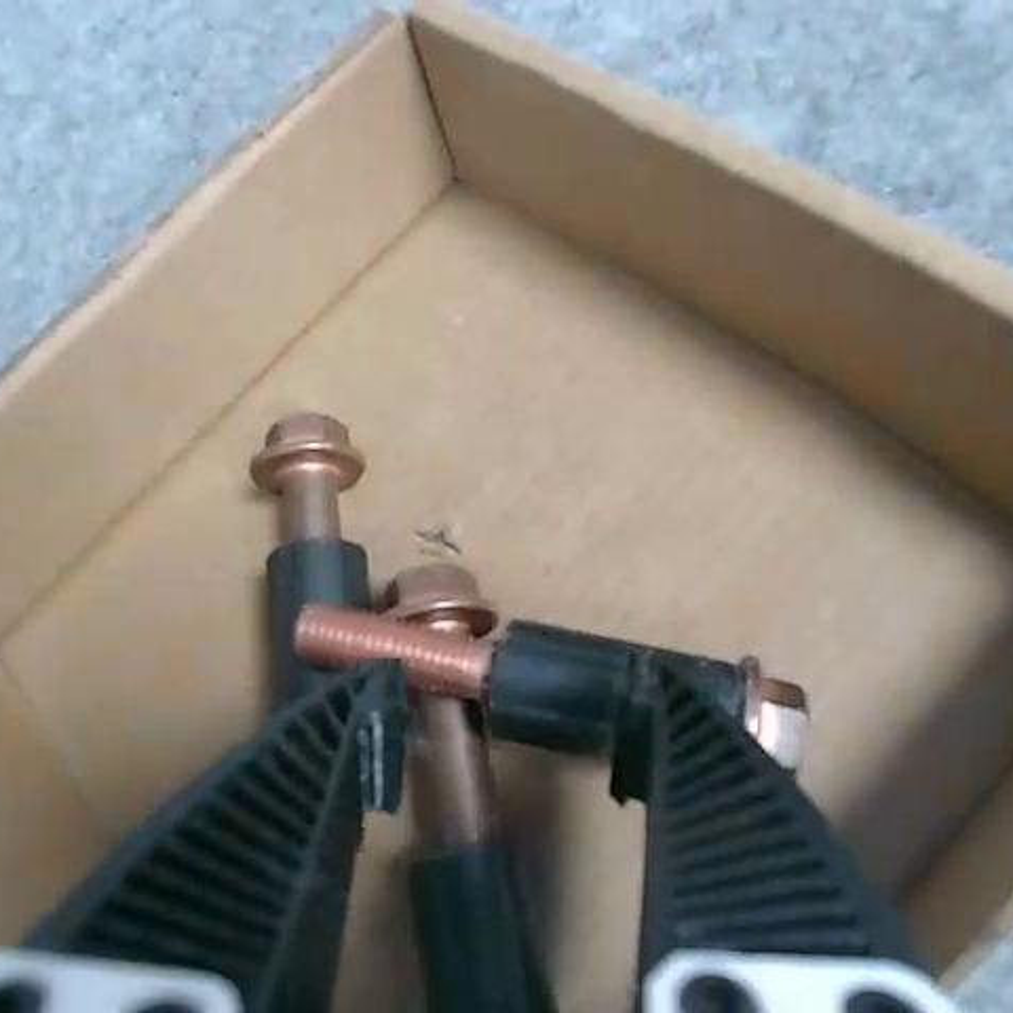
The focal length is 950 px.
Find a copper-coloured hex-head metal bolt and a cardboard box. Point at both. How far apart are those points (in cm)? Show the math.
Copper-coloured hex-head metal bolt: at (311, 463), depth ≈ 16.6 cm
Cardboard box: at (708, 406), depth ≈ 16.6 cm
Difference across the image ≈ 7.0 cm
Depth difference = 16.6 - 16.6 = 0.0 cm
Total distance = √(difference across the image² + depth difference²) = √(7.0² + 0.0²) = 7.0 cm
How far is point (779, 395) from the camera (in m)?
0.16
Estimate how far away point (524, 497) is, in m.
0.17
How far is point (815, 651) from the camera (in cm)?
14.6
